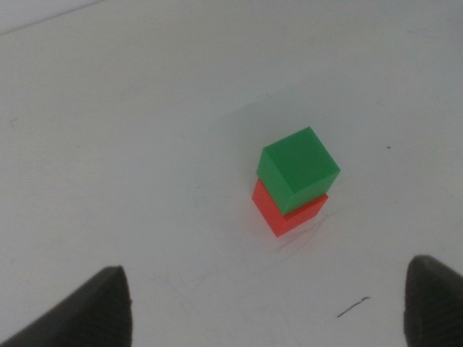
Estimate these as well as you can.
Question: Estimate how far from the lens the green cube is. Answer in m. Roughly is fine.
Answer: 0.38

Question: Looking at the green cube, how wide is it? Answer in m. Roughly is fine.
Answer: 0.06

